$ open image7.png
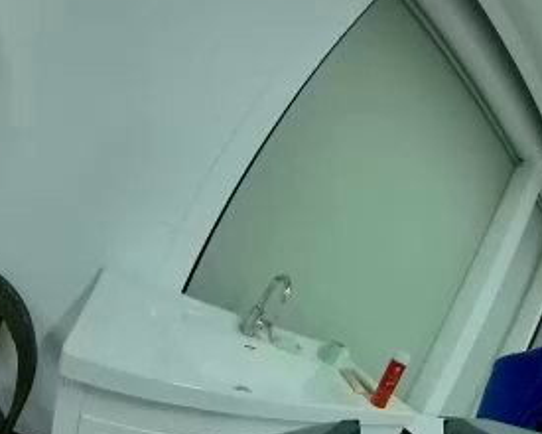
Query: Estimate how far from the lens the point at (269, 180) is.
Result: 4.2 ft.
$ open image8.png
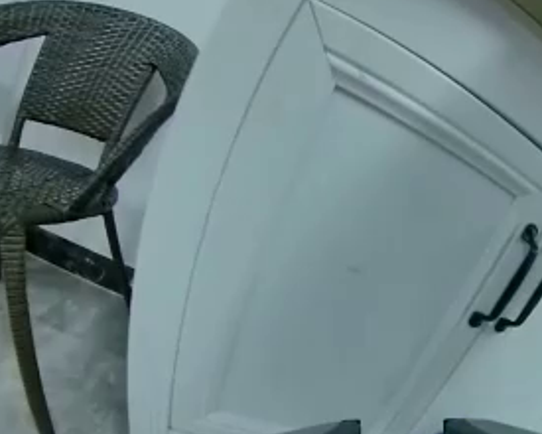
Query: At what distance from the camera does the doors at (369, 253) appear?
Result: 0.8 ft.
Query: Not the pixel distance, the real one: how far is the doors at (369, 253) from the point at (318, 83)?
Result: 0.5 ft.
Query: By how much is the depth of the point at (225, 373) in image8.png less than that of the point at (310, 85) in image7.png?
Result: 3.3 ft.
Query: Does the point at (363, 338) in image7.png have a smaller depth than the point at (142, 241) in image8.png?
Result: No.
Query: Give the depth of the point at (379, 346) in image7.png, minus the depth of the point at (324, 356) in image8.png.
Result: 4.2 ft.
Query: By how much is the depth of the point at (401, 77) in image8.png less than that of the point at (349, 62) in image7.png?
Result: 3.8 ft.
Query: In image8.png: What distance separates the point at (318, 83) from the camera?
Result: 0.7 ft.
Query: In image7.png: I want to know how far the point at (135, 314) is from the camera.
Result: 2.7 ft.
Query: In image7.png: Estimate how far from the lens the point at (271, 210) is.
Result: 4.3 ft.
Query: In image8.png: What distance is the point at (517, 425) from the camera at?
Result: 0.9 ft.
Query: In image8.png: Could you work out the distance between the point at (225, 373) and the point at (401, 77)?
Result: 1.0 ft.
